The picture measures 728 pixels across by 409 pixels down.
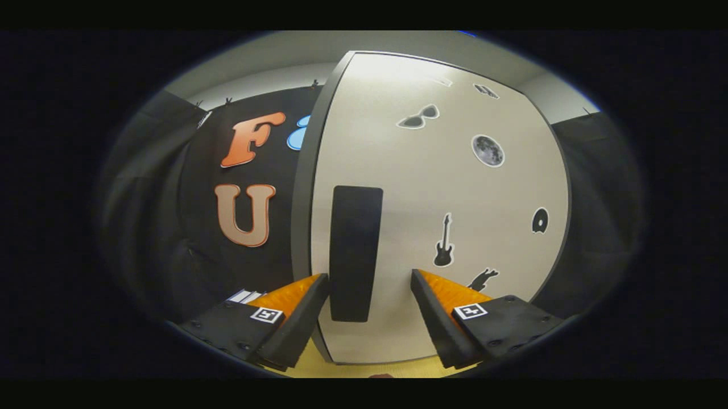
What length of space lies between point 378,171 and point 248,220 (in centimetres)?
65.2

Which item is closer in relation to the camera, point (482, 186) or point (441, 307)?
point (441, 307)

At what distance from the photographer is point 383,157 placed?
16.7 cm

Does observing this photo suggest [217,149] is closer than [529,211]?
No

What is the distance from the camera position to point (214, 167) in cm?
61.3

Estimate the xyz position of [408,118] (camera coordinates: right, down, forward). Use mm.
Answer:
(41, -112, 169)

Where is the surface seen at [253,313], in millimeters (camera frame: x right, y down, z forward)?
(-61, 62, 70)

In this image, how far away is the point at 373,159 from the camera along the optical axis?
0.166m

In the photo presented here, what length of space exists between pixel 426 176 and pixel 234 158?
0.812 m

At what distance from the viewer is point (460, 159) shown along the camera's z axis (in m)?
0.171

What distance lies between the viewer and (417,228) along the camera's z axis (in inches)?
6.64

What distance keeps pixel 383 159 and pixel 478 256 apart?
0.154 m

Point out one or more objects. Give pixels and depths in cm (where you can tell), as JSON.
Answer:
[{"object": "cabinet door", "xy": [454, 193], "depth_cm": 17.1}, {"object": "dark handle", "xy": [355, 253]}]

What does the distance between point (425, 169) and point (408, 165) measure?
17 mm

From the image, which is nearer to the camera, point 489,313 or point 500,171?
point 489,313

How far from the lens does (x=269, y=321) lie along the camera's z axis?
66mm

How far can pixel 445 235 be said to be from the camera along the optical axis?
170 millimetres

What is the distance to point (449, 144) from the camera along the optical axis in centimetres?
17.1
